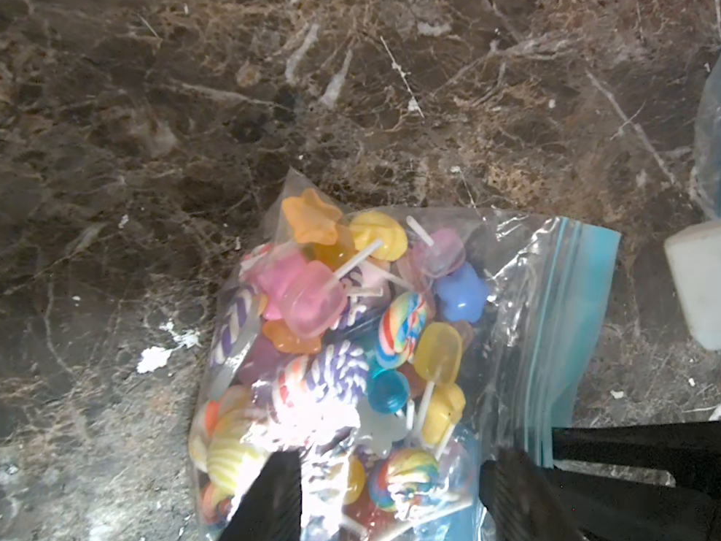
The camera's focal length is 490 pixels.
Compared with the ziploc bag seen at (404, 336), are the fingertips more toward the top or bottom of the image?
Bottom.

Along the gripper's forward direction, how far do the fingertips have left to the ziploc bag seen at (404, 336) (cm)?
7.5 centimeters.

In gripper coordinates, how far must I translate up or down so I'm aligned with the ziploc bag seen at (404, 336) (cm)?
Down by 3.3 centimeters.

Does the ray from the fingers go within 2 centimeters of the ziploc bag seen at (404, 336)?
No.

